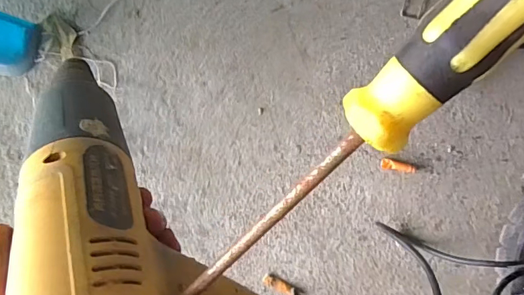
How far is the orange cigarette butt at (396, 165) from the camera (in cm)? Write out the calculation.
Edges: (380, 163), (416, 168)
Physical size ≈ 3.8 cm
Apparent size = √((416 − 380)² + (168 − 163)²) = 36 px
Focal length ≈ 450 px
Distance = focal length × physical size / apparent size = 450 × 3.8 / 36 = 47.5 cm
